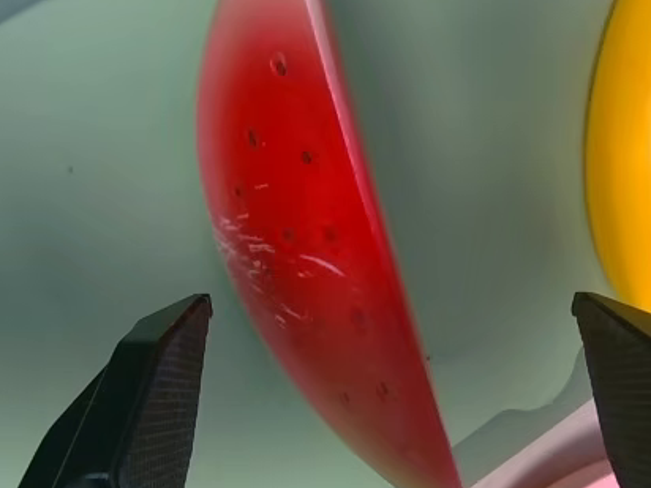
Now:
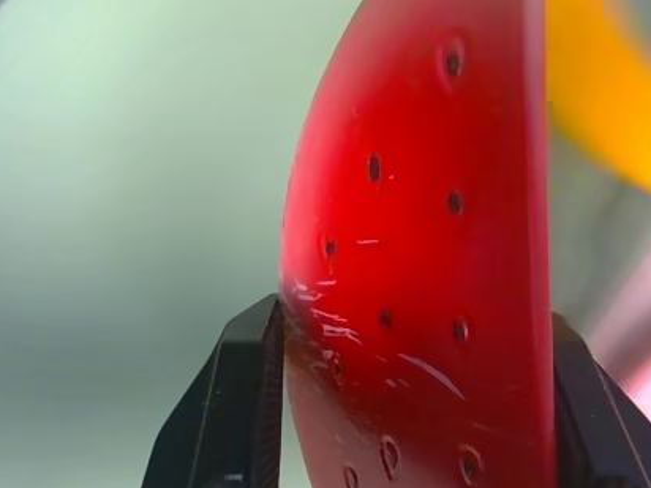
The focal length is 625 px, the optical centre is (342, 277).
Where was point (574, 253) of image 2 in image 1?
[574, 369]
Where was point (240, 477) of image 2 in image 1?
on the gripper
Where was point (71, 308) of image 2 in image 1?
[125, 267]
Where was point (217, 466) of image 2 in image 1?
on the gripper
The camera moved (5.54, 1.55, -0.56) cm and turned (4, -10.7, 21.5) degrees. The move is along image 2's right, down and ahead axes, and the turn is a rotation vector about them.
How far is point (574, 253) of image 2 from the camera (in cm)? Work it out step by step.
Same point in image 1: (574, 369)
Lens distortion: small
Without the rotation = (574, 369) rotated by (-4, 10.7, -21.5) degrees = (748, 299)
Disparity in x = 748 - 574 = 174 px
Pixels from centre = 748 - 342 = 406 px
Depth = (focal length · move right - pixels from centre · move ahead) / disparity = (625 · 5.54 - 406 · (-0.56)) / 174 = (3462.5 - (-227.36)) / 174 = 3689.86 / 174 = 21.2 cm
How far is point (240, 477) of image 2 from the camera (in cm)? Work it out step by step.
Same point in image 1: it moves with the camera, so can't triangulate
Estimated depth ≈ 7.9 cm
